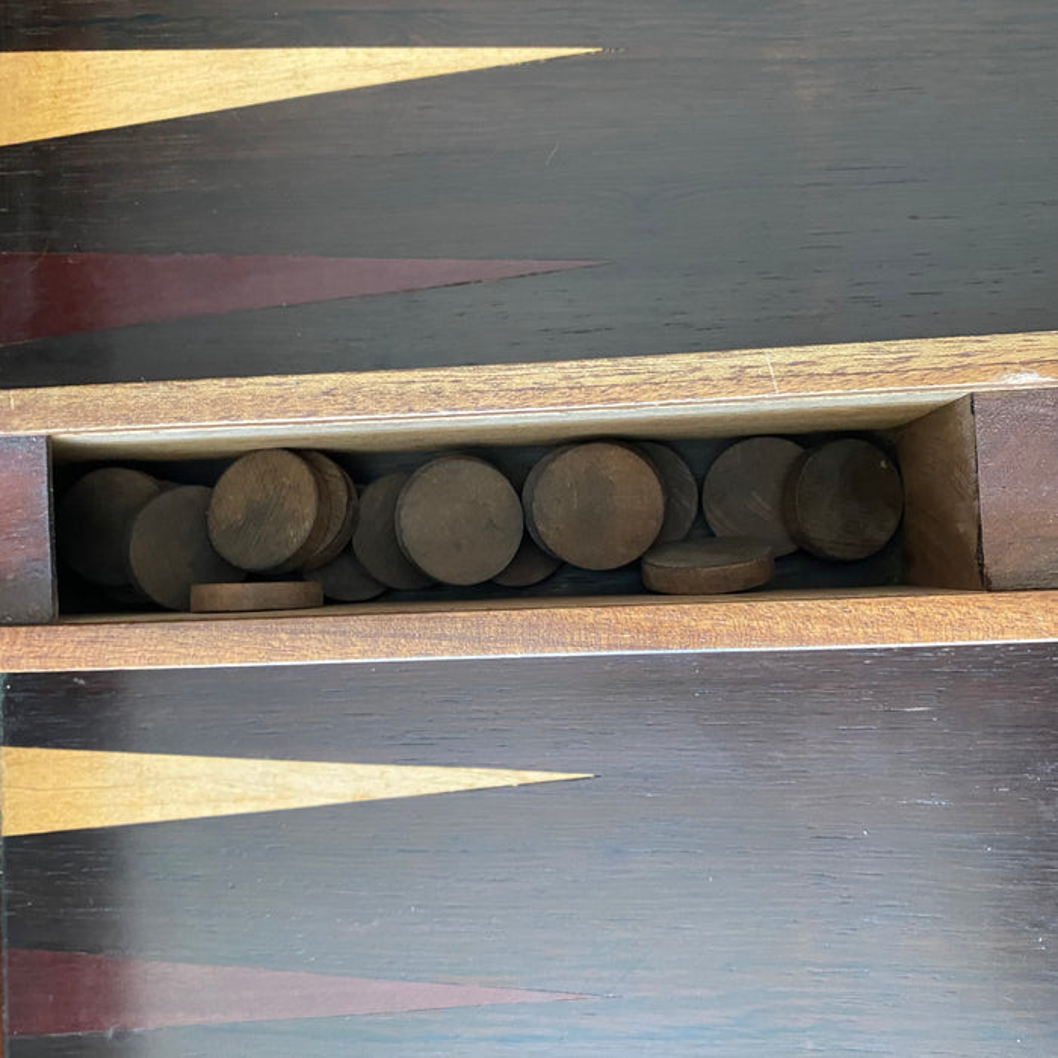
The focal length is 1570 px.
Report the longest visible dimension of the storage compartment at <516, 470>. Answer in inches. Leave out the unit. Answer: 8
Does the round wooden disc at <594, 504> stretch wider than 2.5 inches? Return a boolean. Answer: False
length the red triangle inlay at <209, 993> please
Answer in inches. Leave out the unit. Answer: 5
